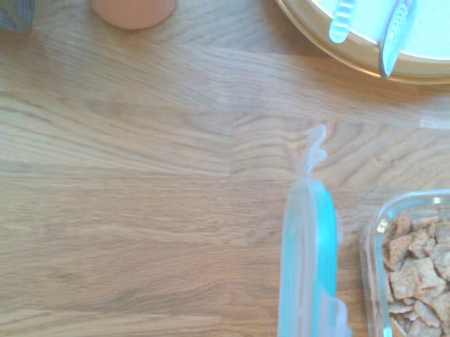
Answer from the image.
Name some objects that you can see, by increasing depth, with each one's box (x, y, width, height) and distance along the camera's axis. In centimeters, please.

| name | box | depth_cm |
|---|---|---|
| silver knife | [379, 0, 38, 79] | 29.3 |
| silver knife | [329, 0, 28, 44] | 29.7 |
| white plate | [277, 0, 173, 84] | 30.0 |
| glass container of cereal | [360, 190, 90, 147] | 30.1 |

